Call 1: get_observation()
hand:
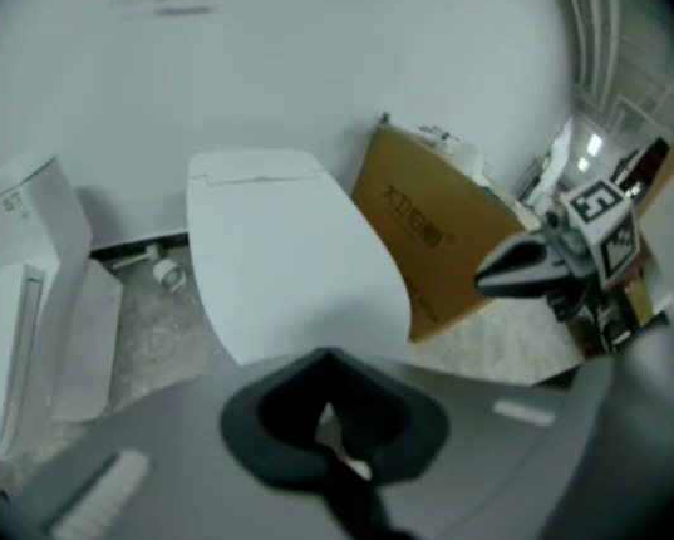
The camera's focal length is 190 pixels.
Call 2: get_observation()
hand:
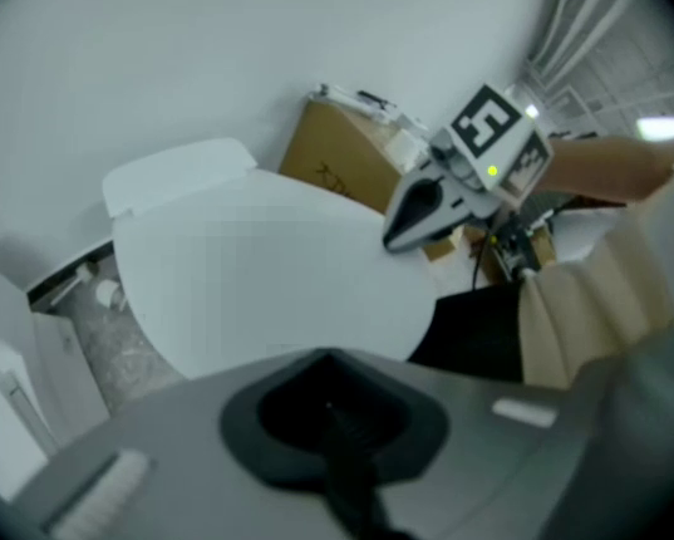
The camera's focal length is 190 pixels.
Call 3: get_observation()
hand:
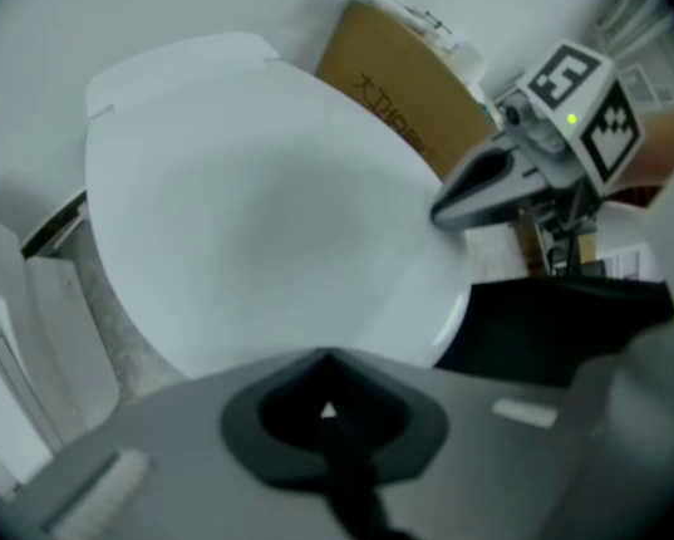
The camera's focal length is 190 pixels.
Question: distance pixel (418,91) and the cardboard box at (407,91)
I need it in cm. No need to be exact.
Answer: 4 cm.

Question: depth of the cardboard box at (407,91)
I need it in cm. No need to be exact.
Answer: 40 cm.

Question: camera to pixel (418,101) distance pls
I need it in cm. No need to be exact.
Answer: 40 cm.

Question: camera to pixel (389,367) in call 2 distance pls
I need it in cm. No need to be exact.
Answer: 8 cm.

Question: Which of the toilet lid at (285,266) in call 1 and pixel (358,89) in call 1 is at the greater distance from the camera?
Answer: Pixel (358,89) in call 1.

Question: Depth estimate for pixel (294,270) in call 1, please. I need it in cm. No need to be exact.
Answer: 31 cm.

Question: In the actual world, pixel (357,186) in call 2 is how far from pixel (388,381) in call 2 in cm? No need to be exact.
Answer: 71 cm.

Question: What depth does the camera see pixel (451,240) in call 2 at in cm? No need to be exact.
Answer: 59 cm.

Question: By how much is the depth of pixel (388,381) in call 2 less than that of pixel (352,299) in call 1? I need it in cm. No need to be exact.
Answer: 24 cm.

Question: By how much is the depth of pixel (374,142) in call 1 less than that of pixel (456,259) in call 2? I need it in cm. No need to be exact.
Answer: 137 cm.

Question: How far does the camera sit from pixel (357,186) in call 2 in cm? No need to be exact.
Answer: 68 cm.

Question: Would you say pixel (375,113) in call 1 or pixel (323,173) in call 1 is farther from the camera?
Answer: Pixel (375,113) in call 1.

